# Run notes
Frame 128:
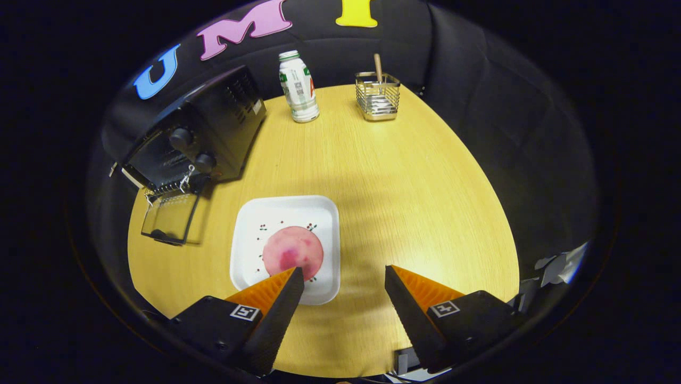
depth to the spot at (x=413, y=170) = 25.9 cm
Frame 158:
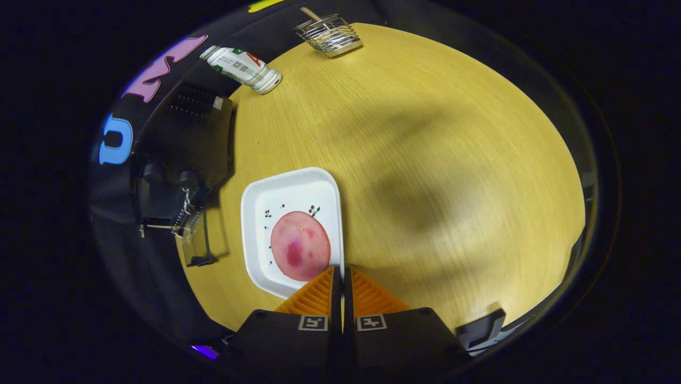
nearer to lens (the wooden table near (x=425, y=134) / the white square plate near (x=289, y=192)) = The wooden table
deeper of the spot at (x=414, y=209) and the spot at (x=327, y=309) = The spot at (x=414, y=209)
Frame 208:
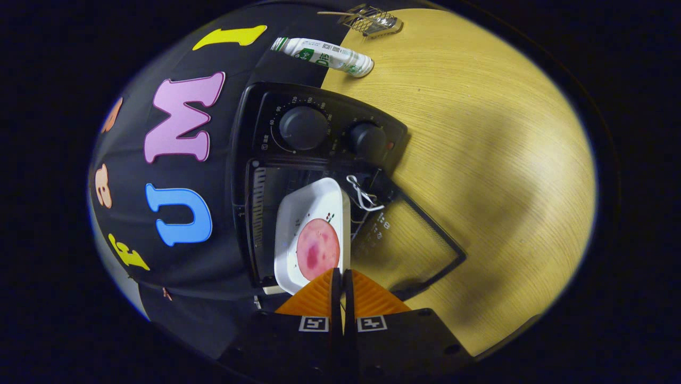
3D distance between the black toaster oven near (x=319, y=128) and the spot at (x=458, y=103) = 17.3 cm
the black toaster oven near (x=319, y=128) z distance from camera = 12.2 cm
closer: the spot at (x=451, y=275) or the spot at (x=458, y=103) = The spot at (x=458, y=103)
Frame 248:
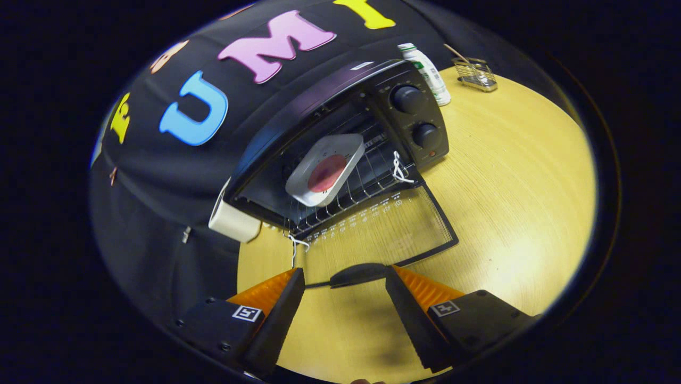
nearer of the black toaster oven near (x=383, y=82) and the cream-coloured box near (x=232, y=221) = The black toaster oven
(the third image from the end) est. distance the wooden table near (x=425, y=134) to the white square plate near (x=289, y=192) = 16.2 cm
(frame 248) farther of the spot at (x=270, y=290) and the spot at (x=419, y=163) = The spot at (x=419, y=163)
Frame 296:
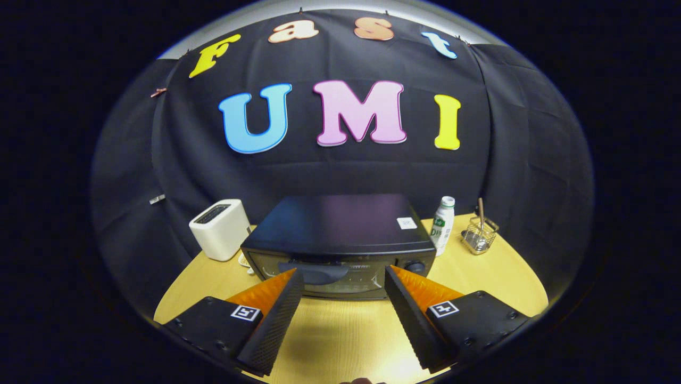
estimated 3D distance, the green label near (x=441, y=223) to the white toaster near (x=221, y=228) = 62.5 cm
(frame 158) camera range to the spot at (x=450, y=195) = 13.0 cm
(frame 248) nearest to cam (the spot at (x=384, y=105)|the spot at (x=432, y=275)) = The spot at (x=384, y=105)
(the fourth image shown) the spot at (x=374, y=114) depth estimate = 16.6 cm
